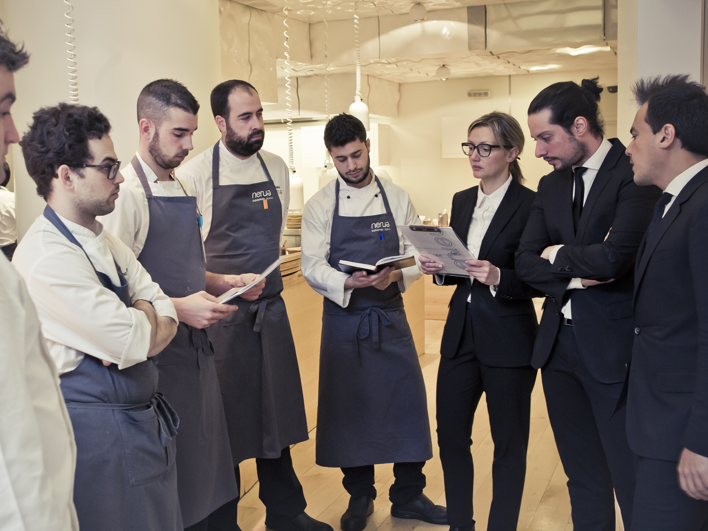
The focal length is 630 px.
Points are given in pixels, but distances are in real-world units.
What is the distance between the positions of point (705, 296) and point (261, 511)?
215cm

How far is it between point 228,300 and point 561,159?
3.91 ft

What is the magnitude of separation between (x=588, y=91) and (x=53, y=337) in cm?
176

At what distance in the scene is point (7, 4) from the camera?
7.83 ft

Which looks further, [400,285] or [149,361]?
[400,285]

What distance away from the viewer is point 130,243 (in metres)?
1.91

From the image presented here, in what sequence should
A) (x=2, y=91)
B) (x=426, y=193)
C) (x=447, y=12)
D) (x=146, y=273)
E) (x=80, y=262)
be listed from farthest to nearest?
(x=426, y=193) > (x=447, y=12) > (x=146, y=273) > (x=80, y=262) > (x=2, y=91)

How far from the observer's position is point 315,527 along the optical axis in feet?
8.66

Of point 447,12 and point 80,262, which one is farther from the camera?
point 447,12

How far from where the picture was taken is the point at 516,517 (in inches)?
92.9

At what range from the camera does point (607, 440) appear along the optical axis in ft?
6.44

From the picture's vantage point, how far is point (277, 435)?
2.55 metres

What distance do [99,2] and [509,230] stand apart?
1807mm

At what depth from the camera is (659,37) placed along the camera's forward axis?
2.59 meters

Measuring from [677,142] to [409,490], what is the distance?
1858mm

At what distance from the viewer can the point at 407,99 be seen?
920 centimetres

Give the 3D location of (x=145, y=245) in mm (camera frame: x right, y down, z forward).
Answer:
(-669, -64, 2004)

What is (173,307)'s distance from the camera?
65.5 inches

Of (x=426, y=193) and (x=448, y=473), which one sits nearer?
(x=448, y=473)

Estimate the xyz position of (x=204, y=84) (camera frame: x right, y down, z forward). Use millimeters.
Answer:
(-697, -843, 2921)

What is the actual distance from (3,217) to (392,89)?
638 cm

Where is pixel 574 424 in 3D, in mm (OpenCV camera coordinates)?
(725, 525, 2119)

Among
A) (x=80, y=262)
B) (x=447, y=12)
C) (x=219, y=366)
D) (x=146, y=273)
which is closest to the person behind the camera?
(x=80, y=262)
